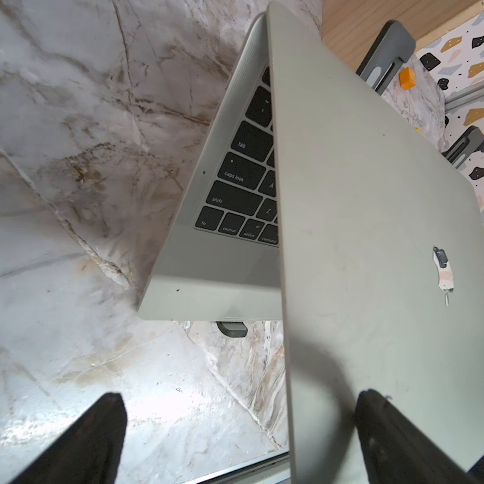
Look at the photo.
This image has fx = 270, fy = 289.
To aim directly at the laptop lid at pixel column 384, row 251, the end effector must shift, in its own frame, up.
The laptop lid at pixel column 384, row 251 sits 4 inches from the gripper's fingertips.
